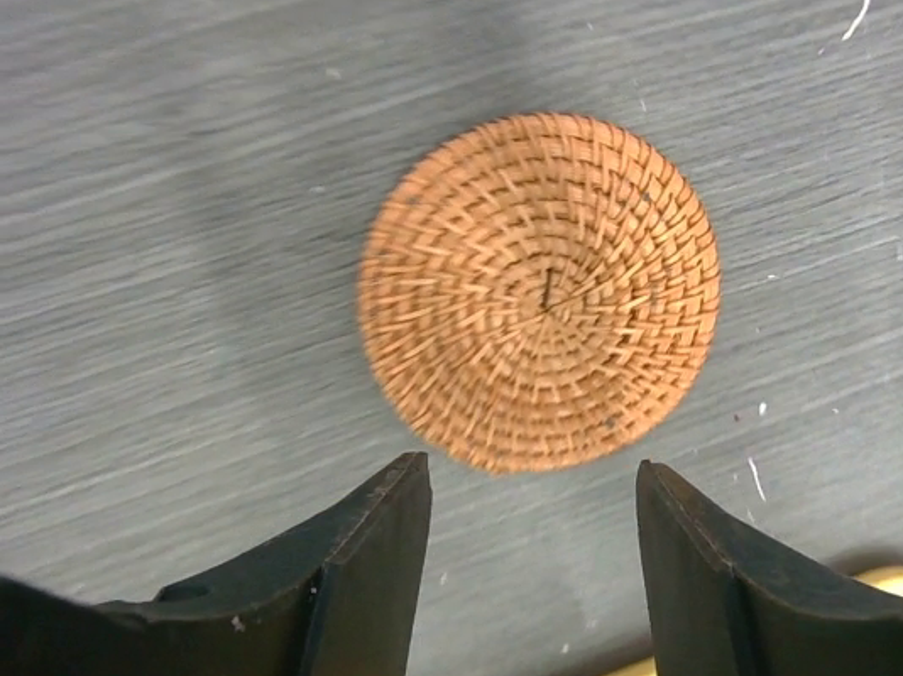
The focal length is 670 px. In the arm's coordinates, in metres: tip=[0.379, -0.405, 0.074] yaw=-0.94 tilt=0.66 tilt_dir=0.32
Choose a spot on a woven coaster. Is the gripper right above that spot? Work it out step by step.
Woven coaster: pixel (538, 284)
Spot straight below the gripper: (501, 417)
Offset right in the image ≈ 0.010 m
Offset up in the image ≈ 0.037 m
Image right, in the arm's axes = (cos(yaw), sin(yaw)) = (cos(-0.94), sin(-0.94)) = (0.590, -0.808)
Image up, in the arm's axes = (-sin(yaw), cos(yaw)) = (0.808, 0.590)
Move = offset right × image right + offset up × image up = 0.010 × (0.590, -0.808) + 0.037 × (0.808, 0.590) = (0.036, 0.014) m
Target = tip + move = (0.379, -0.405) + (0.036, 0.014) = (0.415, -0.391) m
Distance to move = √(0.036² + 0.014²) = 0.039 m
Lined up (within 0.02 m)? 0.039 ≥ 0.02, so no
